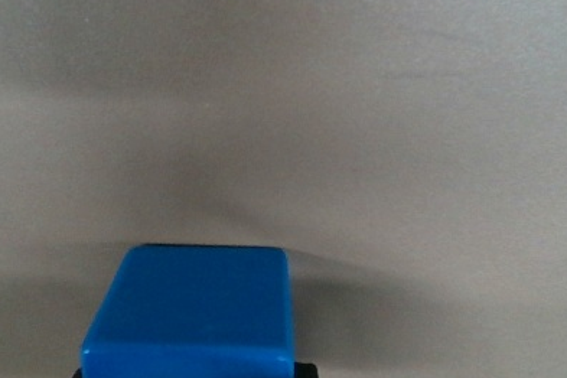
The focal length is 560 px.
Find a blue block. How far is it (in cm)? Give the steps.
Location: (188, 357)
Opposite edges: (82, 369), (291, 377)
Apparent size = sqrt((291 - 82)**2 + (377 - 369)**2) = 209 px
True size ~ 4.9 cm
Depth = focal length * true size / apparent size = 560 * 4.9 / 209 = 13.1 cm
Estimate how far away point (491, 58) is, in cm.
14.3
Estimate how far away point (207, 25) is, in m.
0.147
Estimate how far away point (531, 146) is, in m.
0.150
